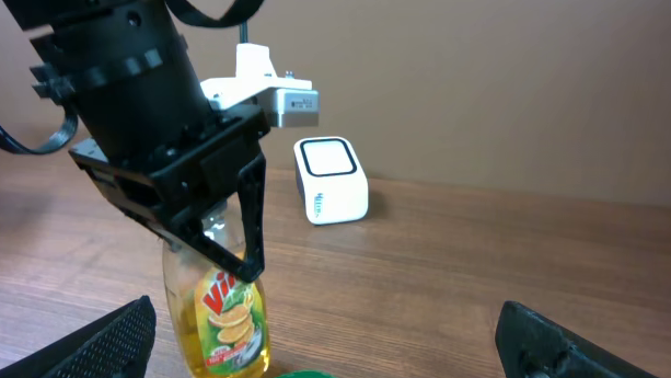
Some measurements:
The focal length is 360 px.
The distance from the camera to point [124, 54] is 13.6 cm.
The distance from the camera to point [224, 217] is 20.1 cm.
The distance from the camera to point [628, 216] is 53.4 cm.
